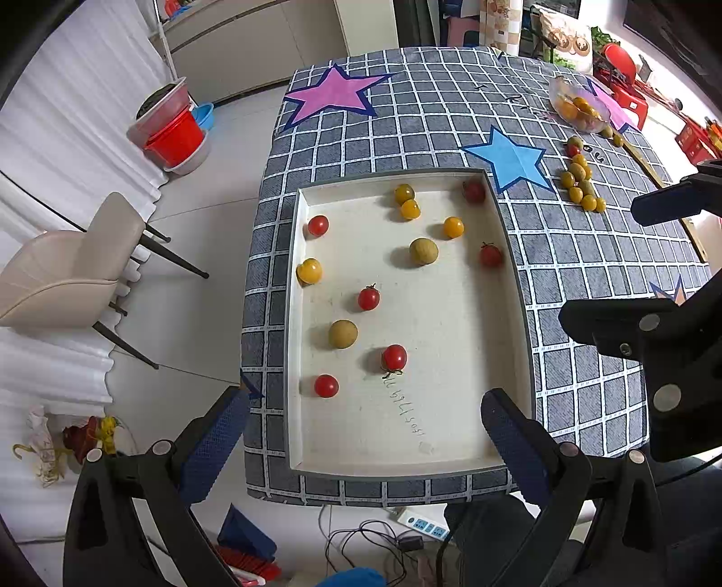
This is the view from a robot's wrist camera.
Input: Estimate the camera's range to the spot at pixel x=437, y=240. Answer in inches.
Output: roughly 10.9 inches
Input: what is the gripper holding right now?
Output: nothing
Input: How far off is the spot at pixel x=450, y=329 from whoever took this picture? Answer in inches.
Output: roughly 9.8 inches
Input: Which one is less deep in the scene, the shallow cream tray @ x=515, y=288 or the grey checked tablecloth @ x=451, y=118?
Output: the shallow cream tray
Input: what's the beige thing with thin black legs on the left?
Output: a chair
Input: So how far is the grey checked tablecloth @ x=451, y=118 from the shallow cream tray @ x=515, y=288? Answer in inches.
Output: roughly 11.3 inches
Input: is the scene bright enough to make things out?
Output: yes, it's brightly lit and most things are easy to see.
